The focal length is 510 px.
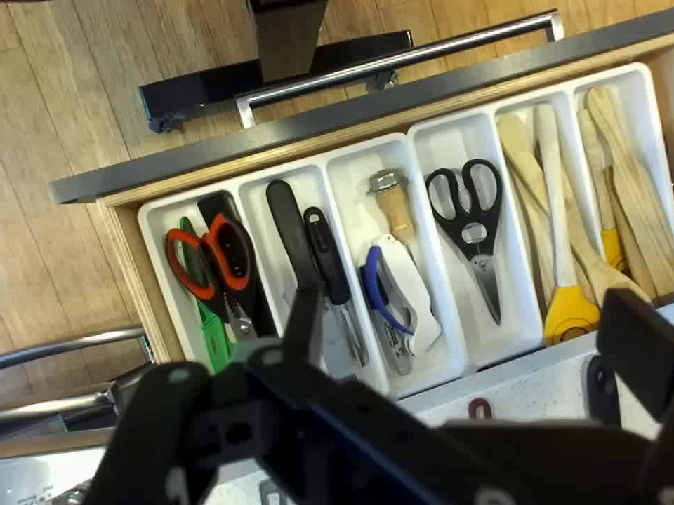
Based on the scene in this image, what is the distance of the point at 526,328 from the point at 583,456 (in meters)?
0.537

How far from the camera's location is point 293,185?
55.3 cm

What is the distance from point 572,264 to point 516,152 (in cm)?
13.9

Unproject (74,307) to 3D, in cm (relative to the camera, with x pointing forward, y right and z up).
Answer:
(131.9, -65.4, -13.8)

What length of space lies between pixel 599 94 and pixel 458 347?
320 millimetres

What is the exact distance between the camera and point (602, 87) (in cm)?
55.7

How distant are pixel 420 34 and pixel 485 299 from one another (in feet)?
2.829

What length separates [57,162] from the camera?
4.158ft

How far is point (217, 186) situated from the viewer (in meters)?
0.523

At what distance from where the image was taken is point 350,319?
0.589m

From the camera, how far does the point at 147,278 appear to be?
515 millimetres

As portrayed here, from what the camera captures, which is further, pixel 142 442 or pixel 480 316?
pixel 480 316

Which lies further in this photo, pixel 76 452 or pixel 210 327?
pixel 76 452

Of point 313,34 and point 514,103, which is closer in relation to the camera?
point 514,103

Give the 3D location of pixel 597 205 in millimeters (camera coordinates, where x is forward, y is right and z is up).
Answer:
(578, 298, 54)

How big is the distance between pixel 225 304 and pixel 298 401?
0.469 metres

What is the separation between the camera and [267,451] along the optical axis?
4.59 inches

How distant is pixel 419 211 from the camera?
0.555m

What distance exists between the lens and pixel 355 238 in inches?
22.70

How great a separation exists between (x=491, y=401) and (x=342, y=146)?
29.1 cm

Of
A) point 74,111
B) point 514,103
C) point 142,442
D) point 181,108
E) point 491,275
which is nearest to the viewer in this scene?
point 142,442

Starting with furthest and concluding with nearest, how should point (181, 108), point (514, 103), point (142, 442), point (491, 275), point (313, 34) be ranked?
point (181, 108)
point (313, 34)
point (491, 275)
point (514, 103)
point (142, 442)

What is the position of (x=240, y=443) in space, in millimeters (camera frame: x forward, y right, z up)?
(116, -21, -43)
